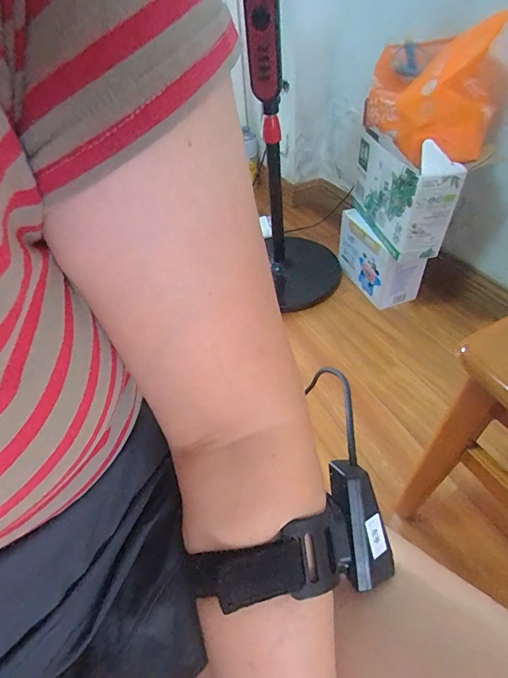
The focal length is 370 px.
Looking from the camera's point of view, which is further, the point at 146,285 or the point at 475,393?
the point at 475,393

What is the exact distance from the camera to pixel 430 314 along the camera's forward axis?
3.513 ft

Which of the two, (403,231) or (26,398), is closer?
(26,398)

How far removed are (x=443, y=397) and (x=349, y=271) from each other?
49.7 cm

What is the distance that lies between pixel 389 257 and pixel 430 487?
617mm

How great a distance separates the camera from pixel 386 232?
98.1 centimetres

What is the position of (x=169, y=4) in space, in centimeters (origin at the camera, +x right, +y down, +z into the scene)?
(-2.5, -10.1, 11.3)

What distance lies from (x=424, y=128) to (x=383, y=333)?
0.503 meters

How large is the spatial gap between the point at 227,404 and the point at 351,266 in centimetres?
108.4

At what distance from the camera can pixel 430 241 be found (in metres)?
0.892

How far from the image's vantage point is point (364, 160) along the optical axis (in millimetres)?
1026

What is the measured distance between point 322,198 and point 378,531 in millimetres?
1602

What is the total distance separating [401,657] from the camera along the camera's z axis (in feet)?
0.660

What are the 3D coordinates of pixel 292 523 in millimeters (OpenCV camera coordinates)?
(20, 95, 193)

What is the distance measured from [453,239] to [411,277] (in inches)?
9.86

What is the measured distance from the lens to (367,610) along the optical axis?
0.220 m

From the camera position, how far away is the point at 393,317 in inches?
43.14

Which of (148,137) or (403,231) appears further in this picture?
(403,231)

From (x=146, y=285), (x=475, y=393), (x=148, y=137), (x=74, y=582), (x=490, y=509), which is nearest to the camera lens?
(x=148, y=137)

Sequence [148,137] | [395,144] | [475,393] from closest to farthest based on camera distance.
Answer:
1. [148,137]
2. [475,393]
3. [395,144]

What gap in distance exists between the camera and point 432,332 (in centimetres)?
103.6

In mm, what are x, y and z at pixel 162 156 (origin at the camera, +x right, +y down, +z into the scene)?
(-30, -60, 122)

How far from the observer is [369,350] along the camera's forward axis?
1011 mm
